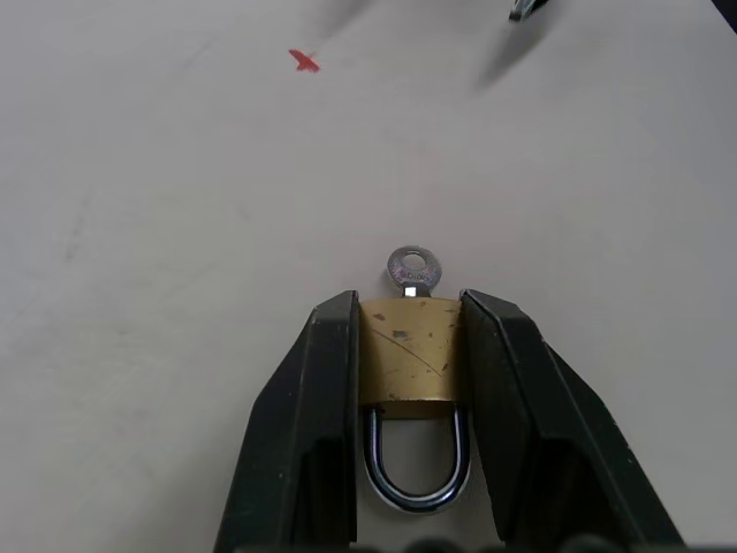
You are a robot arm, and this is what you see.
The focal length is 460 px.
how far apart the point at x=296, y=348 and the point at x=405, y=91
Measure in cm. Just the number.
10.6
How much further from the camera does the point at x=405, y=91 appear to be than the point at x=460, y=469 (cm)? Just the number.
6.5
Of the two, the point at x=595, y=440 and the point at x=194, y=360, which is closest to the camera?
point at x=595, y=440
